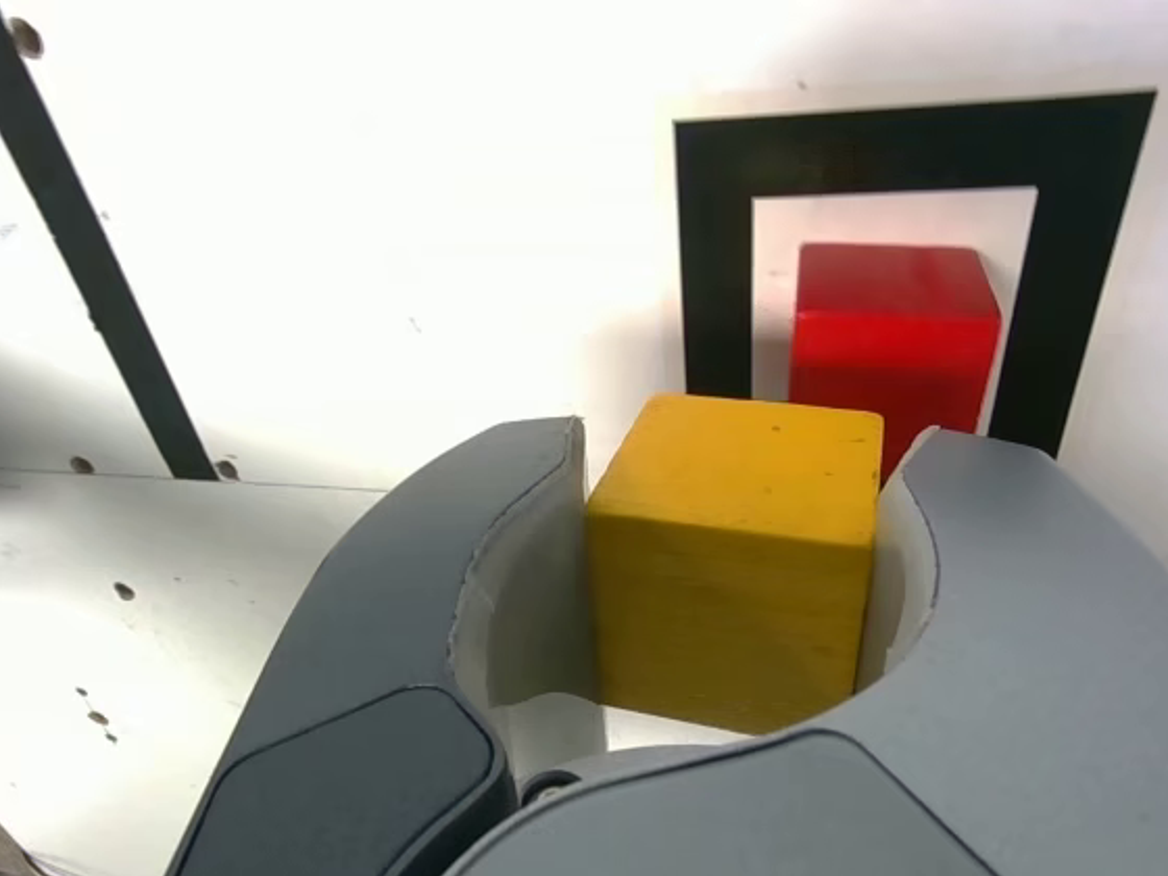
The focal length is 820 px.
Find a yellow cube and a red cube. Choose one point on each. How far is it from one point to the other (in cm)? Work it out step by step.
Yellow cube: pixel (781, 599), depth ≈ 10.7 cm
Red cube: pixel (895, 332), depth ≈ 16.0 cm
Offset across the image ≈ 5.8 cm
Depth offset = 16.0 − 10.7 = 5.3 cm
Distance = √(offset across the image² + depth offset²) = √(5.8² + 5.3²) = 7.9 cm
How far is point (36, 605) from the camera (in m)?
0.370
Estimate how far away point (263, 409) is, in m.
0.266
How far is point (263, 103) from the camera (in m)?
0.205
